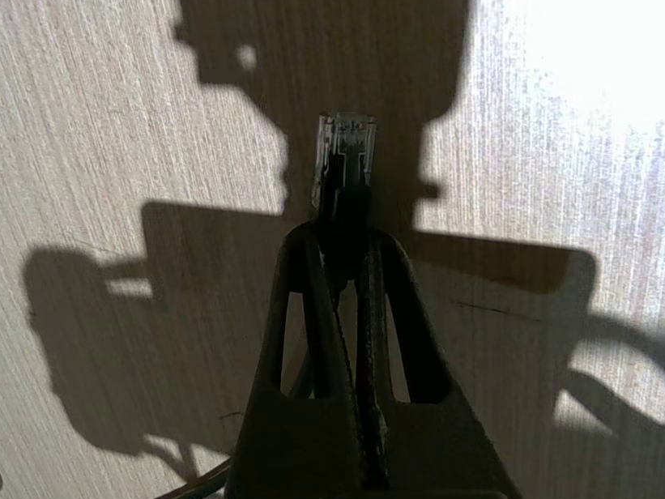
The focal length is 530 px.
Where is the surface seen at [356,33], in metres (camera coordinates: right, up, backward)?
(0.005, 0.045, -0.112)

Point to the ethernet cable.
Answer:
(345, 155)

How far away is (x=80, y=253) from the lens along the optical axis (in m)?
0.158

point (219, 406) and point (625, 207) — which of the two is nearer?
point (625, 207)

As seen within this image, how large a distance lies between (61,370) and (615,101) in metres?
0.187

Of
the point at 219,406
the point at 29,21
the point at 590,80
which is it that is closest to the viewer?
the point at 590,80

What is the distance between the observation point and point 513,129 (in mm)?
112

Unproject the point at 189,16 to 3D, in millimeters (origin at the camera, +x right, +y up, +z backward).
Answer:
(-33, 53, -119)

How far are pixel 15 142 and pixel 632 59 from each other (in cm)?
15.4

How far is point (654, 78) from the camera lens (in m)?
0.103

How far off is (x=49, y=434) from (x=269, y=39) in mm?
182

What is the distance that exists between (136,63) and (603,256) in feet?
0.384

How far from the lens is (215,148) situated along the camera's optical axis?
131 millimetres

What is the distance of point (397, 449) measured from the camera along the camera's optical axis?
0.073 m

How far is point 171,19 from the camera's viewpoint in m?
0.120

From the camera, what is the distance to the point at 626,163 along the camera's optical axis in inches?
4.34

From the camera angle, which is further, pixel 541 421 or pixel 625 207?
pixel 541 421

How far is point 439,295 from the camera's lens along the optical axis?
133 mm
